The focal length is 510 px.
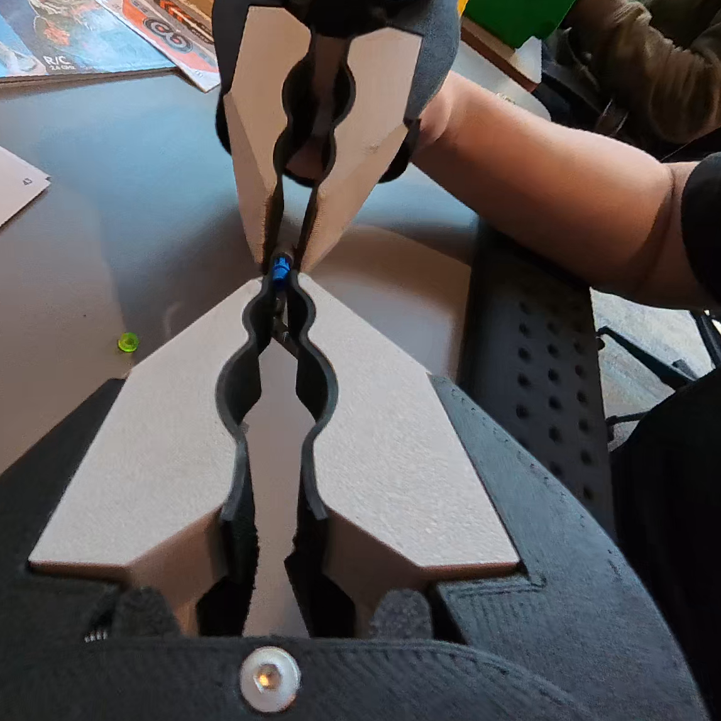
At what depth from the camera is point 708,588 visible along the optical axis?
0.909ft

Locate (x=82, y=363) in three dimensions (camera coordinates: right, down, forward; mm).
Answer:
(-110, 0, 183)

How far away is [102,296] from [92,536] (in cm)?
16.3

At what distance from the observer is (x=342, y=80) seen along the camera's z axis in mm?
178

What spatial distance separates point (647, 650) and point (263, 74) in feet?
0.587

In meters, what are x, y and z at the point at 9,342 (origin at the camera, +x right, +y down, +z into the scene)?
(-0.132, -0.007, 0.170)

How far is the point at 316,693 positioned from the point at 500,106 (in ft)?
1.082

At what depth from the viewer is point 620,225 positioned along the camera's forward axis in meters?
0.354

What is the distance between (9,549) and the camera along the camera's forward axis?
0.062 metres

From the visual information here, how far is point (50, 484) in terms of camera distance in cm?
7.0

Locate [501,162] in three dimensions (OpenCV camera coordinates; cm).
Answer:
(8.3, -12.5, 32.4)

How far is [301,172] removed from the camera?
249 millimetres

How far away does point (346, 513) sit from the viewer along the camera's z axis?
7.2 centimetres

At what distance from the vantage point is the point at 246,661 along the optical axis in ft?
0.173

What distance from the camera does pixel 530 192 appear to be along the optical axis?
1.105 ft
